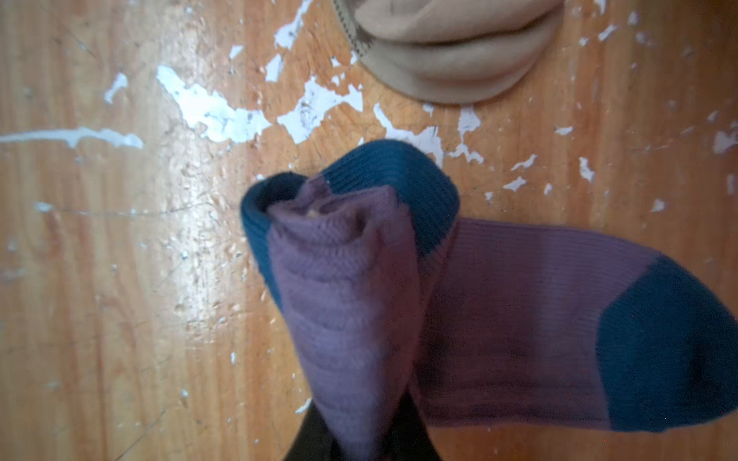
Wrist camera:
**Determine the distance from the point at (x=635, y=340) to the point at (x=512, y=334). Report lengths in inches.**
The point at (x=635, y=340) and the point at (x=512, y=334) are 2.3 in apart.

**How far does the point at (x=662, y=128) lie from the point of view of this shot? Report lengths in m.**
Relative to the camera, the point at (x=662, y=128) sits at a depth of 0.119 m.

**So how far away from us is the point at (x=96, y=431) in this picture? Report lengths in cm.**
The range from the camera to the point at (x=96, y=431) is 9.8 cm.

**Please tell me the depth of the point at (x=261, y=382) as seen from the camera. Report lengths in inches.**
The point at (x=261, y=382) appears at a camera distance of 4.1 in.

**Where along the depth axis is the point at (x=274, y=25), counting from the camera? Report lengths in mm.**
The depth of the point at (x=274, y=25) is 91 mm.

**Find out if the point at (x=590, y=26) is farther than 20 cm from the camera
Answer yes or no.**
No.

